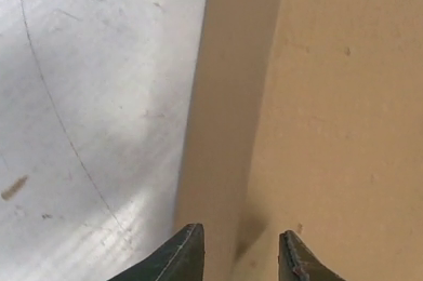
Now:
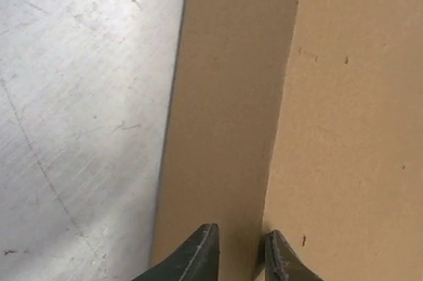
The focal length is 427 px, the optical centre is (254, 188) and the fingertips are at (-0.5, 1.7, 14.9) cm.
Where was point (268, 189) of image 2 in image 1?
[251, 173]
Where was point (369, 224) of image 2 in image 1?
[386, 220]
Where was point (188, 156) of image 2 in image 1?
[201, 143]
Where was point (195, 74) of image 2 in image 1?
[208, 68]
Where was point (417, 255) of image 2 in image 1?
out of view
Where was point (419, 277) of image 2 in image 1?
out of view
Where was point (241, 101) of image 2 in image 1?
[239, 91]
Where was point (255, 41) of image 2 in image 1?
[252, 35]
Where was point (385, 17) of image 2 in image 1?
[398, 8]
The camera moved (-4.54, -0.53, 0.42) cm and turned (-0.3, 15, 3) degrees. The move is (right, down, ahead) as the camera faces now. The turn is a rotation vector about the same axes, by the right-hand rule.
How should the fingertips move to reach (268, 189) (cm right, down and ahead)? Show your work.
Same point in image 1: (251, 173)
Lens distortion: small
Without the rotation = (251, 173) rotated by (0.3, -15, -3) degrees = (136, 173)
Disparity in x = 136 - 268 = -132 px
Pixels from centre = 136 - 254 = -118 px
Depth = (focal length · move right - pixels from centre · move ahead) / disparity = (427 · (-4.54) - (-118) · 0.42) / (-132) = (-1938.58 - (-49.56)) / (-132) = -1889.02 / (-132) = 14.3 cm
Right of the camera = (x - centre x) · depth / focal length = (268 - 254) · 14.3 / 427 = 0.5 cm
Down from the camera = (y - centre y) · depth / focal length = (189 - 188) · 14.3 / 427 = 0.0 cm
From the fingertips = (right, down, depth) - fingertips = (0.5, 0.0, 14.3) - (-0.5, 1.7, 14.9) = (1.0, -1.7, -0.6) cm
Between the fingers? maybe
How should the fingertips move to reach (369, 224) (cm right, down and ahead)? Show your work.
Same point in image 1: (386, 220)
Lens distortion: small
Without the rotation = (386, 220) rotated by (0.3, -15, -3) degrees = (272, 213)
Disparity in x = 272 - 369 = -97 px
Pixels from centre = 272 - 254 = 18 px
Depth = (focal length · move right - pixels from centre · move ahead) / disparity = (427 · (-4.54) - 18 · 0.42) / (-97) = (-1938.58 - 7.56) / (-97) = -1946.14 / (-97) = 20.1 cm
Right of the camera = (x - centre x) · depth / focal length = (369 - 254) · 20.1 / 427 = 5.4 cm
Down from the camera = (y - centre y) · depth / focal length = (224 - 188) · 20.1 / 427 = 1.7 cm
From the fingertips = (right, down, depth) - fingertips = (5.4, 1.7, 20.1) - (-0.5, 1.7, 14.9) = (5.9, 0.0, 5.2) cm
Between the fingers? no
